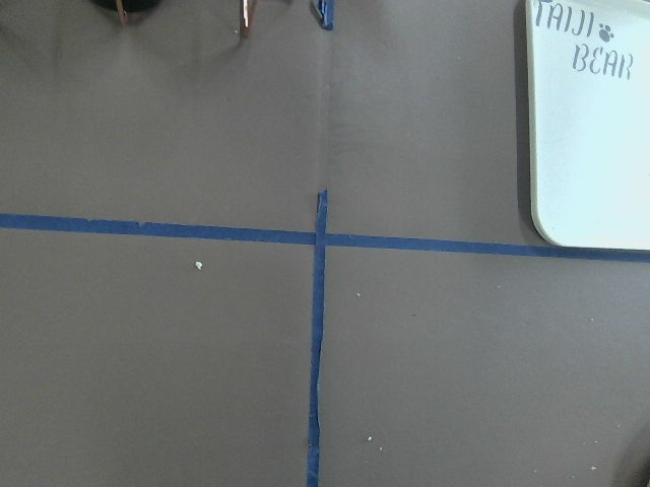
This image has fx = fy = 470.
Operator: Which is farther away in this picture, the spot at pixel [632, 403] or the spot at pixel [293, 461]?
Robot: The spot at pixel [632, 403].
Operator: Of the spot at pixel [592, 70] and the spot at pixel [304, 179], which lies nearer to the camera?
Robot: The spot at pixel [304, 179].
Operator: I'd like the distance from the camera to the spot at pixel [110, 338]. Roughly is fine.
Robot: 32 centimeters.
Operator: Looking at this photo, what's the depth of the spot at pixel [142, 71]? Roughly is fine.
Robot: 34 centimeters.
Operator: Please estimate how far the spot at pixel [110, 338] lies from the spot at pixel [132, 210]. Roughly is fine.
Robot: 9 centimeters.
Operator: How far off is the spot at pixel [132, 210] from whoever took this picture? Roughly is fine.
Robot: 33 centimeters.
